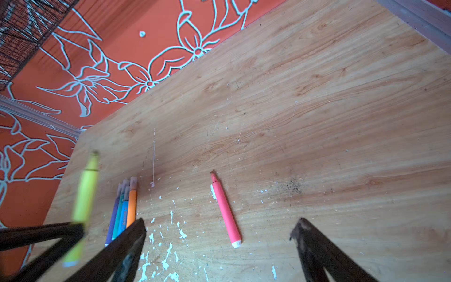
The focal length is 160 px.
**Working leftmost-first in the camera view, which should be grasped before the other, the blue pen at x=119, y=186 or the pink-red pen at x=231, y=225?**
The blue pen.

**In the camera image, which way does the gripper travel when it goes straight from the blue pen at x=119, y=186 over to the pink-red pen at x=231, y=225: left or right?**
Right.

**Were both items moved onto the same ray from the camera without changing their distances, which would be the occluder, the orange pen at x=134, y=179 or the pink-red pen at x=231, y=225?**
The pink-red pen.

**Which direction in the camera image, right or left, would you advise sending the gripper so it ends up nearer the orange pen at x=134, y=179?**
Left.

